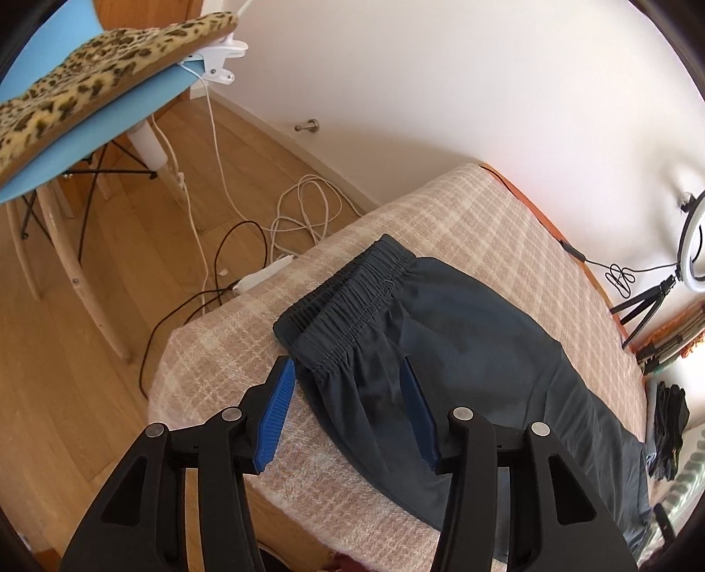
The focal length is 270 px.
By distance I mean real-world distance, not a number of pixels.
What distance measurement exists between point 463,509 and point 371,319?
12.1 centimetres

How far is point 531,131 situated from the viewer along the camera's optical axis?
38.6 centimetres

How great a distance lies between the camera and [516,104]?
1.211 feet

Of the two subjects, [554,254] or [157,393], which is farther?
[554,254]

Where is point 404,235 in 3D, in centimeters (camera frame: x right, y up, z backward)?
(5.2, 5.3, -24.3)

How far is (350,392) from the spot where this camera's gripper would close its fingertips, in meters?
0.018

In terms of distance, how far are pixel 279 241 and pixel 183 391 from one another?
0.536 m

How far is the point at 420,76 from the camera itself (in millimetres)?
457

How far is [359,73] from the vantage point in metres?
0.530

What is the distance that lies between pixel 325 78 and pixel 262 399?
2.689 ft

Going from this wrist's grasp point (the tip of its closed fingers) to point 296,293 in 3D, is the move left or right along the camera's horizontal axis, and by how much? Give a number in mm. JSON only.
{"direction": "left", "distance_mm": 34}

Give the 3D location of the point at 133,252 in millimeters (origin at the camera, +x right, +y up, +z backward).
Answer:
(-498, 94, -484)

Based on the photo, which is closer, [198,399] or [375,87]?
[198,399]

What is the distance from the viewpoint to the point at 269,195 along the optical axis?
2.298 feet

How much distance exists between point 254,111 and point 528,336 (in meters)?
1.091

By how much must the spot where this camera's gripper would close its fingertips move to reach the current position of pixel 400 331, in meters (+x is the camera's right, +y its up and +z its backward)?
(0.032, 0.011, -0.033)

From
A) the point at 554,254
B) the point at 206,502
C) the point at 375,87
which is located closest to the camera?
the point at 206,502

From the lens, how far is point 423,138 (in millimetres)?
556

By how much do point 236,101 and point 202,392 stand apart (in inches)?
45.75

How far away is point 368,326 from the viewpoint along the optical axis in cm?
15.4

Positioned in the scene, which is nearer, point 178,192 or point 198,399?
point 198,399

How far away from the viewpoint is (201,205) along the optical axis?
61.3 cm

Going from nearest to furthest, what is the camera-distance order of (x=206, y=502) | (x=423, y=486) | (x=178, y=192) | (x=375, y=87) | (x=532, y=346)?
(x=206, y=502)
(x=423, y=486)
(x=532, y=346)
(x=178, y=192)
(x=375, y=87)

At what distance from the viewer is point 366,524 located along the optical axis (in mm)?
113

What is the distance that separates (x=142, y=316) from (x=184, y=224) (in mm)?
252

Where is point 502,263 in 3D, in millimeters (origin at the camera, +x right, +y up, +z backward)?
(176, 33, -275)

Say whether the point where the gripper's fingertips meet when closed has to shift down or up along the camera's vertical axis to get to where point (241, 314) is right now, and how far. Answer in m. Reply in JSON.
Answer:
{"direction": "up", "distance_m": 0.021}
